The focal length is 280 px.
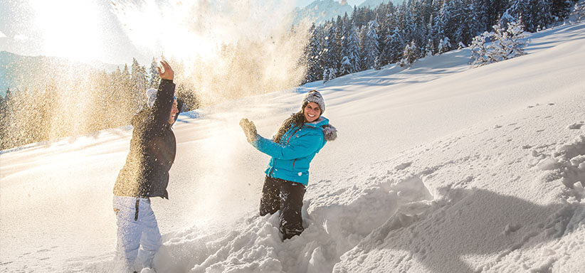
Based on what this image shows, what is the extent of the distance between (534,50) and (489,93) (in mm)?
13523

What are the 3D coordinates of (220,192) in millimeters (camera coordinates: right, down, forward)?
(-987, 771, 3934)

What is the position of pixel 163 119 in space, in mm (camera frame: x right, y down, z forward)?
(-1039, -140, 2293)

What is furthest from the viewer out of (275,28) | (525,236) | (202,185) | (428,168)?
(275,28)

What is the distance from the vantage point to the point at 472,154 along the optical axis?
224cm

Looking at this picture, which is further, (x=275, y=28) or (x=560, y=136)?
(x=275, y=28)

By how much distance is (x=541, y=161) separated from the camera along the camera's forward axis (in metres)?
1.66

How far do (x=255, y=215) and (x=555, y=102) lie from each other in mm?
3114

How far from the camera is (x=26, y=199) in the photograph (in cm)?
443

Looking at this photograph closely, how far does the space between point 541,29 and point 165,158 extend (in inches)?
1767

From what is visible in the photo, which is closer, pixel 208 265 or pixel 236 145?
pixel 208 265

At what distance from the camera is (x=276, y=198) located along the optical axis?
104 inches

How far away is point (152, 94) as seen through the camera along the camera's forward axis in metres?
2.45

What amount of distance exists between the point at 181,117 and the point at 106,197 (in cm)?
1316

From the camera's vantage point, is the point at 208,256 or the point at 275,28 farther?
the point at 275,28

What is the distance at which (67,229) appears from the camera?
10.9 ft

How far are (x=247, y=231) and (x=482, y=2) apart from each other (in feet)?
168

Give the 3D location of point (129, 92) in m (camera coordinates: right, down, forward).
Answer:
(-18.56, -4.97, 32.38)

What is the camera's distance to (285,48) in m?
13.7

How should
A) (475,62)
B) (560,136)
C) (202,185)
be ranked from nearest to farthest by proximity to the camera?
(560,136), (202,185), (475,62)

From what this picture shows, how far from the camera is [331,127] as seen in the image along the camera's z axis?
251cm

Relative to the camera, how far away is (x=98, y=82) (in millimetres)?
32406

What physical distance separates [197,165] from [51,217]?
6.72ft
